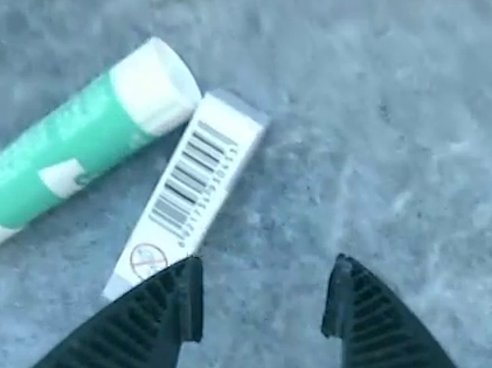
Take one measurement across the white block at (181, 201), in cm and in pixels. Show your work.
Actual span ~ 1.6 cm
Opposite edges: (155, 188), (214, 218)
Apparent span = sqrt((214 - 155)**2 + (218 - 188)**2) = 66 px
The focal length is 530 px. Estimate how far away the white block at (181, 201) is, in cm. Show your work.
Distance = focal length * actual span / apparent span = 530 * 1.6 / 66 = 12.8 cm
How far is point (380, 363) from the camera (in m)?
0.092
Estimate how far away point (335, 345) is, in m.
0.143
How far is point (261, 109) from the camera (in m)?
0.132
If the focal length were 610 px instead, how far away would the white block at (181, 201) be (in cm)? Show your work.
Distance = focal length * actual span / apparent span = 610 * 1.6 / 66 = 14.8 cm
